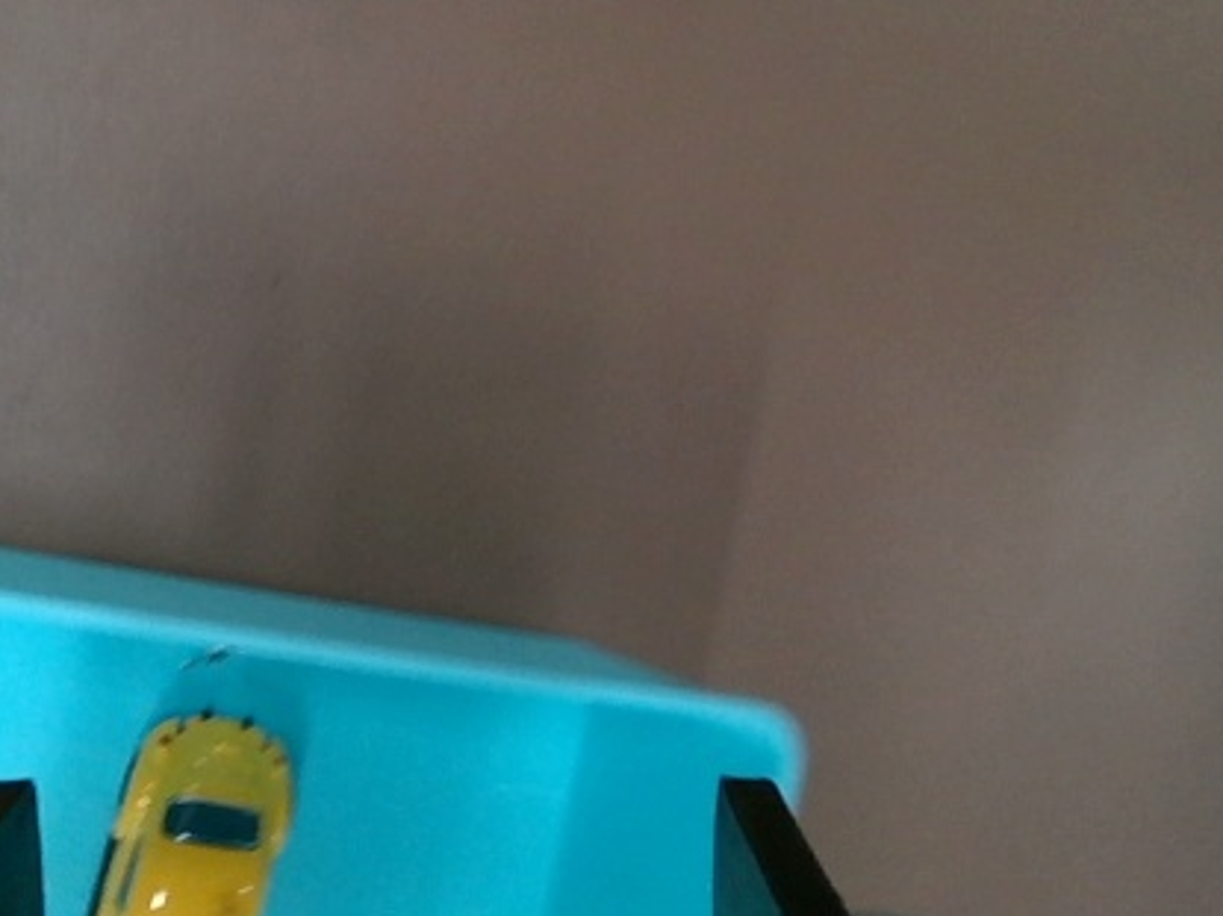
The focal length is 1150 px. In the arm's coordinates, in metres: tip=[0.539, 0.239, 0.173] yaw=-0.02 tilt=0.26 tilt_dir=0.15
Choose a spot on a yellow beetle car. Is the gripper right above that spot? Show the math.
Yellow beetle car: at (201, 820)
Where the gripper would land: (309, 652)
Gap right in the picture ≈ -0.022 m
Gap up in the picture ≈ -0.053 m
Picture right, in the arm's axes = (cos(yaw), sin(yaw)) = (cos(-0.02), sin(-0.02)) = (1.000, -0.020)
Picture up, in the arm's axes = (-sin(yaw), cos(yaw)) = (0.020, 1.000)
Move = gap right · picture right + gap up · picture up = -0.022 · (1.000, -0.020) + (-0.053) · (0.020, 1.000) = (-0.023, -0.053) m
Goal = tip + move = (0.539, 0.239) + (-0.023, -0.053) = (0.516, 0.186) m
Length of the move = √((-0.023)² + (-0.053)²) = 0.058 m
Lined up (within 0.02 m)? 0.058 ≥ 0.02, so no
